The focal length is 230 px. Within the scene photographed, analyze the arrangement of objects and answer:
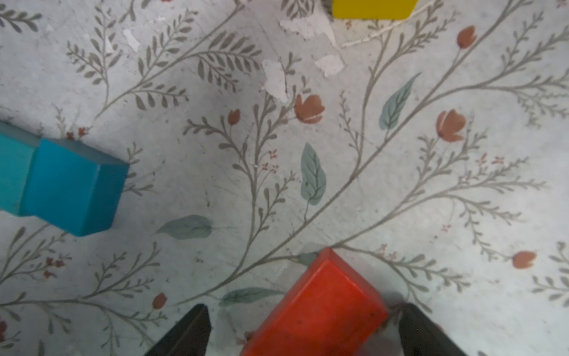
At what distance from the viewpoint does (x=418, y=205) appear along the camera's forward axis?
0.295 feet

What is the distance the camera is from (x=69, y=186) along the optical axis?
0.100 metres

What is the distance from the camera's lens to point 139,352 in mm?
113

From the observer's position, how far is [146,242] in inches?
4.35

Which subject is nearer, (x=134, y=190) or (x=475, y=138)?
(x=475, y=138)

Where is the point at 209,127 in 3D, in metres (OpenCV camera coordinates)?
(-0.032, -0.020, 0.104)

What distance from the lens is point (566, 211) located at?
80mm

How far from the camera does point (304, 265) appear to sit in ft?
0.323

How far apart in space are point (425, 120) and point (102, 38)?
0.469 feet

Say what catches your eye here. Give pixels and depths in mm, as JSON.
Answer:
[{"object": "floral-patterned tabletop", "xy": [474, 192], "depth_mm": 86}, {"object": "small matte orange-red rectangular block", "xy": [311, 321], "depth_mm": 86}]

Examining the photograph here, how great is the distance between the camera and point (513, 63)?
0.082 metres

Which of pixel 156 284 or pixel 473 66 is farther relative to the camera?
pixel 156 284

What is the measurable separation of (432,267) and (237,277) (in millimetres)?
82

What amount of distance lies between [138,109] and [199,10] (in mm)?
48

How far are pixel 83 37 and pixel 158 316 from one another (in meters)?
0.123

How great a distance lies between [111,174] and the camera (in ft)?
0.343

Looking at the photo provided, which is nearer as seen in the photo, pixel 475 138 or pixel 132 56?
pixel 475 138

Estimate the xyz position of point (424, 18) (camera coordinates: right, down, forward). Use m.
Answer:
(0.055, -0.058, 0.088)
